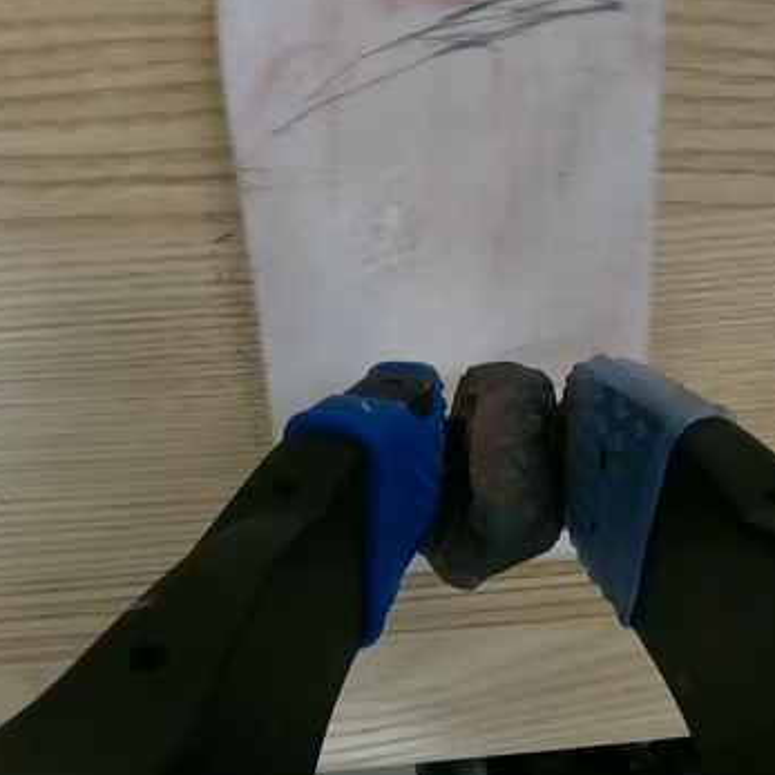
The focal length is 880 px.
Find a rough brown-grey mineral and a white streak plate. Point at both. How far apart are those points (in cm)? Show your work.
Rough brown-grey mineral: pixel (494, 492), depth ≈ 12.7 cm
White streak plate: pixel (450, 204), depth ≈ 12.1 cm
Offset in the image plane ≈ 4.1 cm
Depth offset = 12.7 - 12.1 = 0.6 cm
Total distance = √(offset in the image plane² + depth offset²) = √(4.1² + 0.6²) = 4.1 cm
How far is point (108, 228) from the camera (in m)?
0.131
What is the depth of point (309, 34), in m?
0.109
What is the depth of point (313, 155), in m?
0.116
